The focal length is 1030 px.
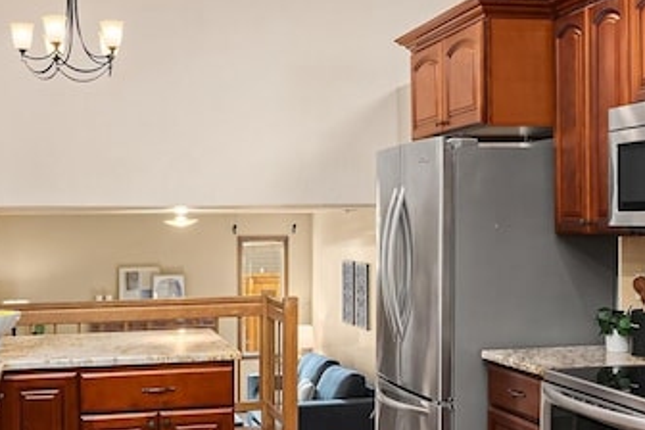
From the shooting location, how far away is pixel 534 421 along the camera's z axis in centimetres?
374

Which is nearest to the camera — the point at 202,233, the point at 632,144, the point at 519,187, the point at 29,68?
the point at 632,144

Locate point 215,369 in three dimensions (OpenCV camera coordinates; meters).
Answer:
(-0.42, 0.61, 4.05)

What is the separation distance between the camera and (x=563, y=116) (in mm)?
4119

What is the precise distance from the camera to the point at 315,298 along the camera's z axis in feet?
39.9

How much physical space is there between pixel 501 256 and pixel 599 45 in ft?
2.99

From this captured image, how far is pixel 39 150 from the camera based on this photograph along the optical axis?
6.20 meters

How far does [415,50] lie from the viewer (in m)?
5.01

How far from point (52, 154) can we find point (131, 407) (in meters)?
2.65

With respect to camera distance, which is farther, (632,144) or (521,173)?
(521,173)

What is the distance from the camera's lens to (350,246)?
10.4 m

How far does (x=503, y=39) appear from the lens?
4.21 metres

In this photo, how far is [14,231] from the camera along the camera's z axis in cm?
1191

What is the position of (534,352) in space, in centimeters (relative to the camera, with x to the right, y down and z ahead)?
(83, 54, 401)

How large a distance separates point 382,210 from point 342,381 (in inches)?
137

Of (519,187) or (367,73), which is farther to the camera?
(367,73)

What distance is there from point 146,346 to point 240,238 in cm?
814

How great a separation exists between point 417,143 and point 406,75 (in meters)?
2.38

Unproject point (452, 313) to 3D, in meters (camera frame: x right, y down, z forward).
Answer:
(0.52, 0.39, 4.09)

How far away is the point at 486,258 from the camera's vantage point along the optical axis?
4133mm

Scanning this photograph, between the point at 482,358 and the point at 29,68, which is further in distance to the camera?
the point at 29,68

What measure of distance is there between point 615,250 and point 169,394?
6.32 ft

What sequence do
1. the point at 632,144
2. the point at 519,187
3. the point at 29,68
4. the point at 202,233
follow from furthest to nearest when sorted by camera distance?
the point at 202,233 → the point at 29,68 → the point at 519,187 → the point at 632,144
